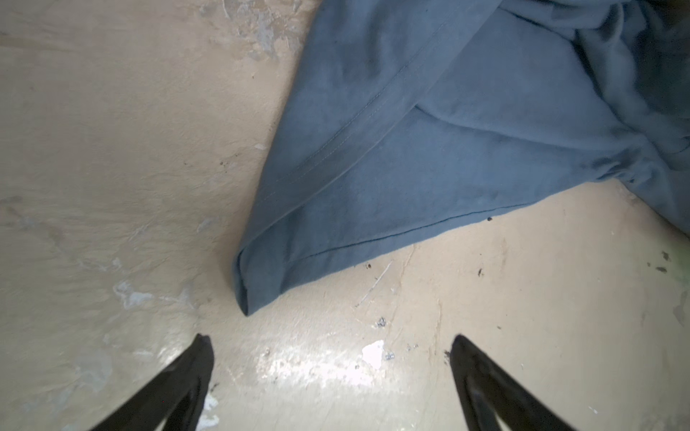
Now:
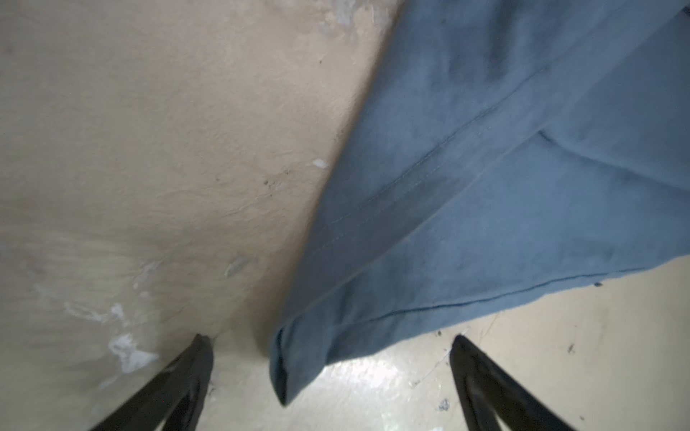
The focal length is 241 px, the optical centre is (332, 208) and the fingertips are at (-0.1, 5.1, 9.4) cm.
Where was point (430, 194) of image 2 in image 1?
[341, 159]
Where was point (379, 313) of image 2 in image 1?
[316, 250]
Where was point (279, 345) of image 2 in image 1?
[239, 270]
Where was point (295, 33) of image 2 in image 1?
[232, 59]
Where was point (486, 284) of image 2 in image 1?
[397, 223]
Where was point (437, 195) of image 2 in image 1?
[345, 159]
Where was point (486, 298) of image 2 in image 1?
[398, 233]
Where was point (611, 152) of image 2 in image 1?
[479, 120]
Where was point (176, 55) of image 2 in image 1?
[149, 81]
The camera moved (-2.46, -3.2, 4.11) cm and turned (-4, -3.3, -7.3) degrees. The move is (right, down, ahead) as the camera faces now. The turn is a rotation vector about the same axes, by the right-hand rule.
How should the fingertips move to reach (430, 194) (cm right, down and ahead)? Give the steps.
In image 1: (341, 159)
Lens distortion: small
Corrected for the turn = (341, 159) rotated by (4, 3.3, 7.3) degrees = (363, 143)
Shift in x = 363 - 430 = -67 px
Pixels from centre = 363 - 332 = 31 px
Depth = (focal length * move right - pixels from centre * move ahead) / shift = (241 * (-2.46) - 31 * 4.11) / (-67) = (-592.86 - 127.41) / (-67) = -720.27 / (-67) = 10.8 cm
Right of the camera = (x - centre x) * depth / focal length = (430 - 332) * 10.8 / 241 = 4.4 cm
Down from the camera = (y - centre y) * depth / focal length = (194 - 208) * 10.8 / 241 = -0.6 cm
From the fingertips = (right, down, depth) - fingertips = (4.4, -0.6, 10.8) - (-0.1, 5.1, 9.4) = (4.5, -5.7, 1.4) cm
Between the fingers? no
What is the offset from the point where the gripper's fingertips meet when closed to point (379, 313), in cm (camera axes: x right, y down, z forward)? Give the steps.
In image 1: (316, 250)
Lens distortion: small
Corrected for the turn = (316, 250) rotated by (4, 3.3, 7.3) degrees = (326, 231)
Shift in y = 231 - 313 = -82 px
Pixels from centre = 231 - 208 = 23 px
Depth = (focal length * move down - pixels from centre * move ahead) / shift = (241 * (-3.2) - 23 * 4.11) / (-82) = (-771.2 - 94.53) / (-82) = -865.73 / (-82) = 10.6 cm
Right of the camera: about 2.1 cm
Down from the camera: about 4.3 cm
From the fingertips = (right, down, depth) - fingertips = (2.1, 4.3, 10.6) - (-0.1, 5.1, 9.4) = (2.2, -0.8, 1.2) cm
Between the fingers? maybe
